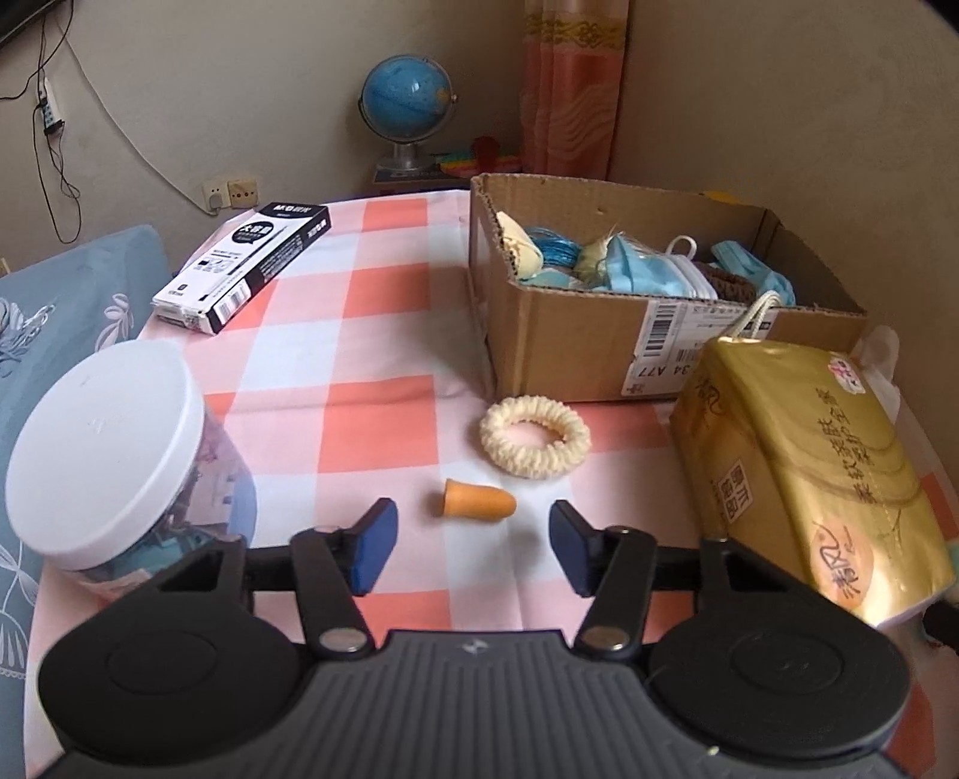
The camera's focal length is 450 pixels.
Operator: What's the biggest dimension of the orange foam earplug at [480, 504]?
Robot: Roughly 2.9 cm.
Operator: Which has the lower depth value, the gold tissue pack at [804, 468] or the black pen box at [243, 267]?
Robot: The gold tissue pack.
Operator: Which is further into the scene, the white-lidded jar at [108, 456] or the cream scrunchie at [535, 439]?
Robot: The cream scrunchie.
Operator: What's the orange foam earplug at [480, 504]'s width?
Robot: Roughly 1.5 cm.
